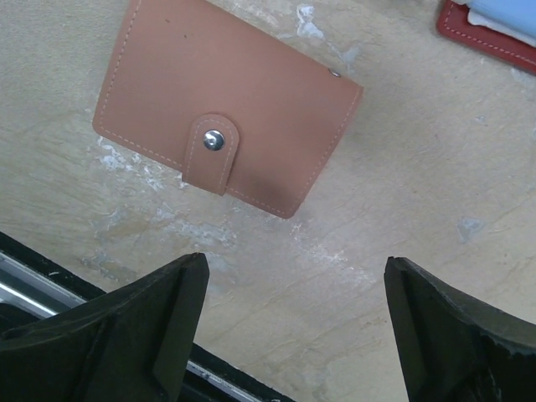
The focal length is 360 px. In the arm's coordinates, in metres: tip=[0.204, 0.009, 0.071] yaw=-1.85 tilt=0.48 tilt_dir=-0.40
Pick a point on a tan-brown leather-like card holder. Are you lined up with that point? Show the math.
Tan-brown leather-like card holder: pixel (221, 104)
Spot straight below the gripper: (294, 217)
Error right in the picture ≈ -0.032 m
Error up in the picture ≈ 0.060 m
Picture right, in the arm's axes = (cos(yaw), sin(yaw)) = (cos(-1.85), sin(-1.85)) = (-0.276, -0.961)
Picture up, in the arm's axes = (-sin(yaw), cos(yaw)) = (0.961, -0.276)
Move = error right · picture right + error up · picture up = -0.032 · (-0.276, -0.961) + 0.060 · (0.961, -0.276) = (0.066, 0.014) m
Goal = tip + move = (0.204, 0.009) + (0.066, 0.014) = (0.270, 0.023) m
Length of the move = √(0.066² + 0.014²) = 0.067 m
Lined up (within 0.02 m)? 0.067 ≥ 0.02, so no
